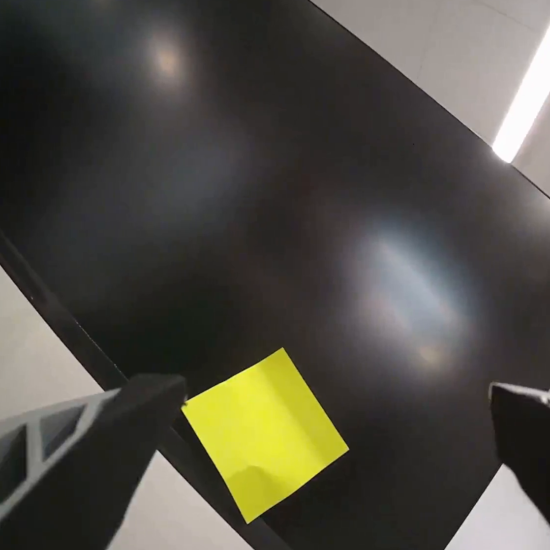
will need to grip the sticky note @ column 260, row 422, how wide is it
2.9 inches
